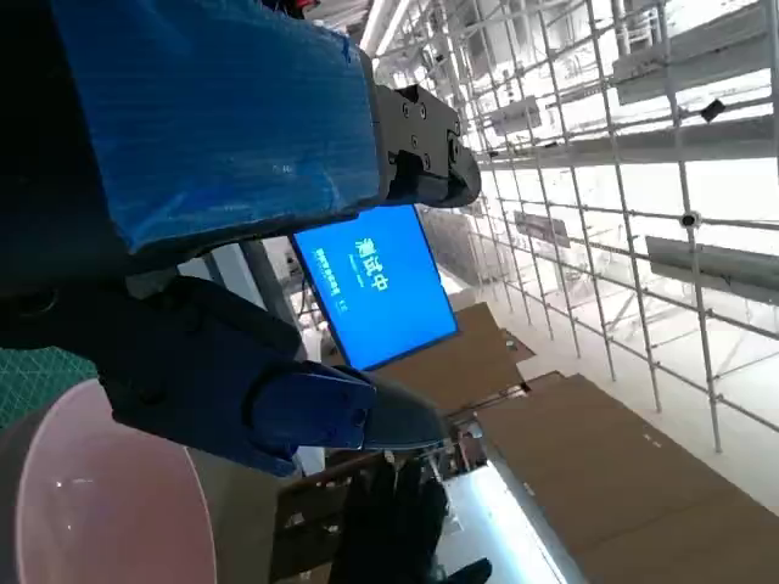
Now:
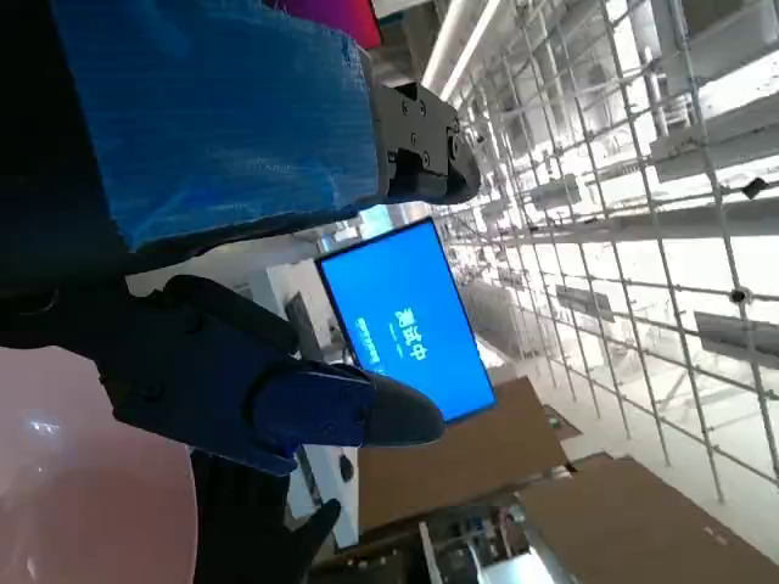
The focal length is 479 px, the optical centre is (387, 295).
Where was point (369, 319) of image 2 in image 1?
[328, 250]
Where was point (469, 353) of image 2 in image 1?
[431, 283]
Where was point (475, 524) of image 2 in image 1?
[436, 443]
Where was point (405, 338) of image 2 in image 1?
[366, 269]
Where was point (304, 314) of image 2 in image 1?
[260, 247]
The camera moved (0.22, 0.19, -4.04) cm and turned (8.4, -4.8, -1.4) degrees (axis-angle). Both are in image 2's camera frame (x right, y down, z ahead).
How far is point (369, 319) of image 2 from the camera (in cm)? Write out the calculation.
In image 1: (328, 250)
Lens distortion: small
With the camera's turn undone = (328, 250) rotated by (-8.4, 4.8, 1.4) degrees = (369, 320)
Parallax in y = 320 - 319 = 1 px, too small to triangulate
Estimated depth ≈ 137.6 cm
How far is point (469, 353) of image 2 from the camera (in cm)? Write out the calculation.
In image 1: (431, 283)
Lens distortion: small
With the camera's turn undone = (431, 283) rotated by (-8.4, 4.8, 1.4) degrees = (472, 355)
Parallax in x = 472 - 469 = 3 px, too small to triangulate
Estimated depth ≈ 142.4 cm
